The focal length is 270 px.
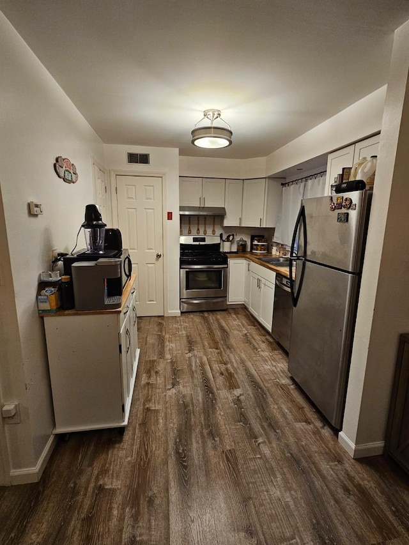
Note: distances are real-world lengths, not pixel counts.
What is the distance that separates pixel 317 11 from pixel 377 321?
1605 mm

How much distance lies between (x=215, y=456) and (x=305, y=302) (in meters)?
1.30

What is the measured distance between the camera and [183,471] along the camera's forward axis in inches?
62.3

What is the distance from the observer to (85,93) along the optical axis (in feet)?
6.84

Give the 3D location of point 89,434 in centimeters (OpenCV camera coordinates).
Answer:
(-80, 112, 185)

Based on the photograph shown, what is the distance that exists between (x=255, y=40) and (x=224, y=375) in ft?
8.28

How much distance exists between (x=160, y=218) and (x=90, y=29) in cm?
248

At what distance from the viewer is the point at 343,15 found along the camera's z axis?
1.27 meters

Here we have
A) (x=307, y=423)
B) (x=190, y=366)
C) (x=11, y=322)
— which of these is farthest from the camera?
(x=190, y=366)

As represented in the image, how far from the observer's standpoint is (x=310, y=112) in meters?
2.37

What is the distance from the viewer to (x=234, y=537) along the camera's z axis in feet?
4.11

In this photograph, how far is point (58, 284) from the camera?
5.56ft

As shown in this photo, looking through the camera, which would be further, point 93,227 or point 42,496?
point 93,227

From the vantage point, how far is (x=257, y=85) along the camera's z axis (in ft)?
6.33

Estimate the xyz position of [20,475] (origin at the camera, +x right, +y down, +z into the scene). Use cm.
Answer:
(-103, 114, 149)

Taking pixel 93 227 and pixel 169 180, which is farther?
pixel 169 180

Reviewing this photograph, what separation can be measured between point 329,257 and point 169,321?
258 centimetres

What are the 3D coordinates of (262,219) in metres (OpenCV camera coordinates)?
(0.94, -0.86, 4.30)

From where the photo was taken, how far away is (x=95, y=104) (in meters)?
2.28

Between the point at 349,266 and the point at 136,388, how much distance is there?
77.7 inches

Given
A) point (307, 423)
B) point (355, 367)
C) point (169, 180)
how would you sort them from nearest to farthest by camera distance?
point (355, 367) < point (307, 423) < point (169, 180)

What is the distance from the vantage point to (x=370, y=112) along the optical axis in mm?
2021

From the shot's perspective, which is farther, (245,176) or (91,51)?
(245,176)
